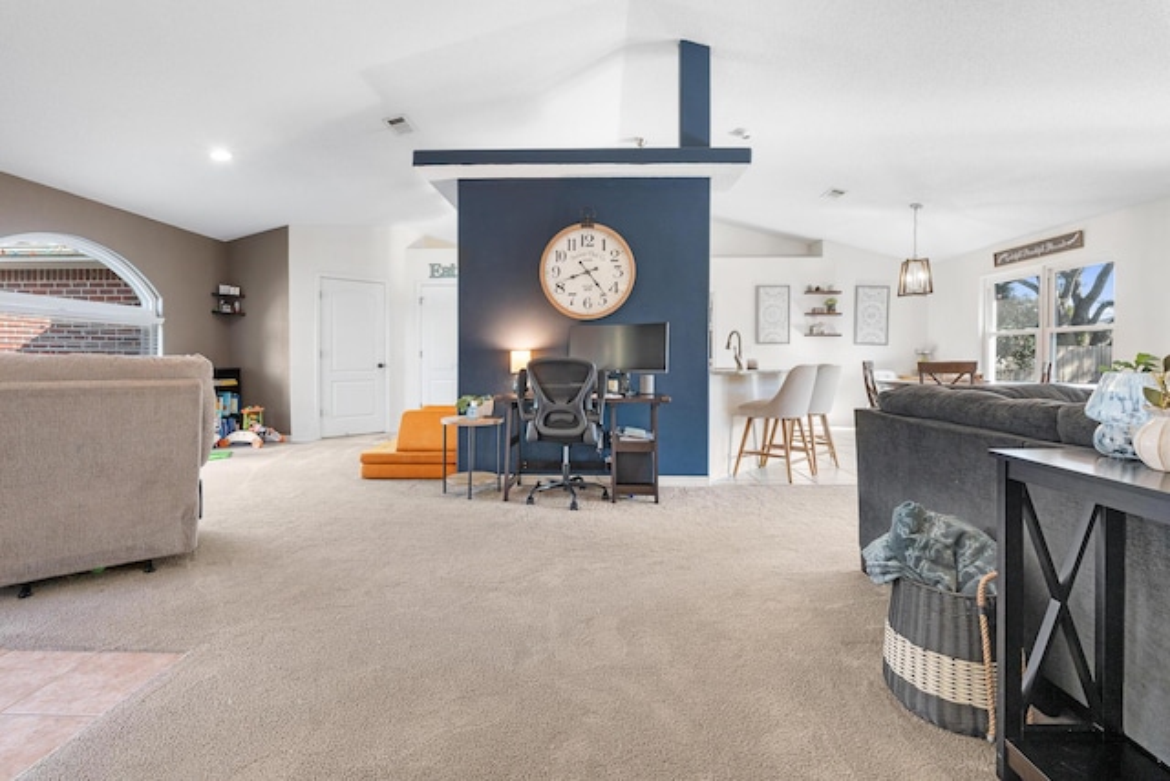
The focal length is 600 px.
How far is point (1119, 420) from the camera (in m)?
1.191
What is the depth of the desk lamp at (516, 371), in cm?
453.5
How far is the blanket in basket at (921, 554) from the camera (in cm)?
162.4
